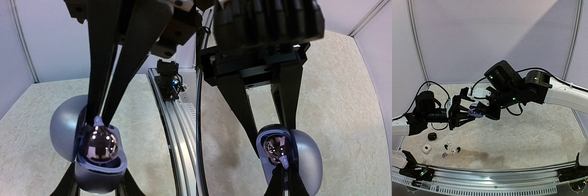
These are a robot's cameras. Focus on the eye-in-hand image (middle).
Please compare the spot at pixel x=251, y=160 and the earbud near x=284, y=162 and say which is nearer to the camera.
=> The earbud near x=284, y=162.
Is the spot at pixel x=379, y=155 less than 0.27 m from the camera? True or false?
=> false
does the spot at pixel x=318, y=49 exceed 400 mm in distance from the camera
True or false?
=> true
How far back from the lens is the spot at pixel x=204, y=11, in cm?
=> Roughly 40.9 cm.
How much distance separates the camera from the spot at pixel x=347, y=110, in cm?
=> About 48.8 cm.
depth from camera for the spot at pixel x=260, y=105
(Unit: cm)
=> Roughly 37.7 cm from the viewpoint.
